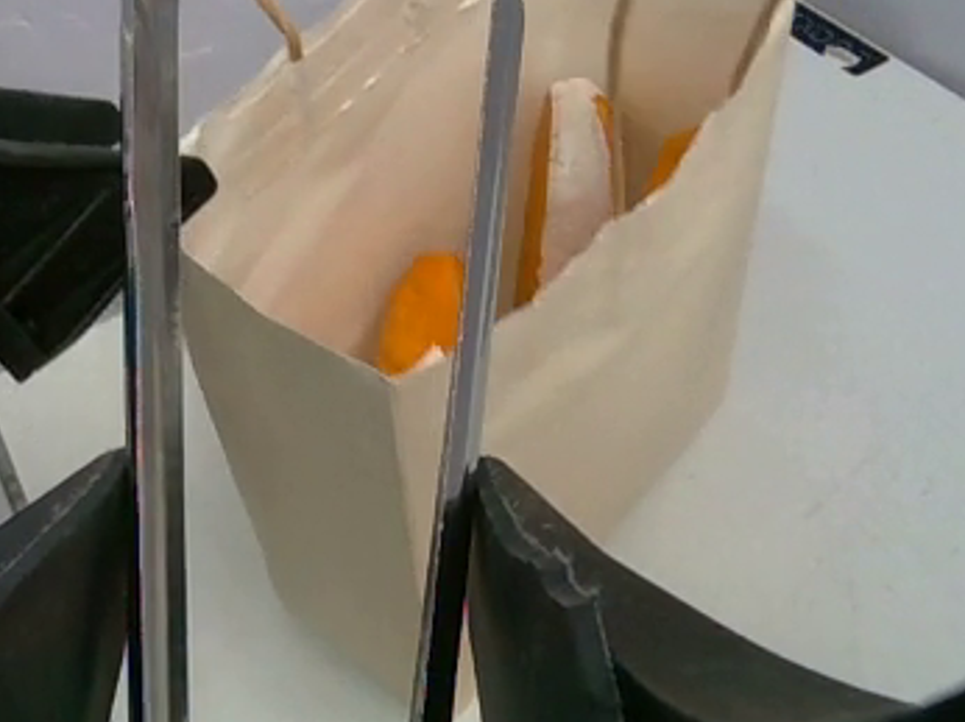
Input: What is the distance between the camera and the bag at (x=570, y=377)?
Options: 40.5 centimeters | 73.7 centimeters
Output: 40.5 centimeters
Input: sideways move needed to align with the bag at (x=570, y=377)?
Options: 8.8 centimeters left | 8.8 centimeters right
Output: 8.8 centimeters right
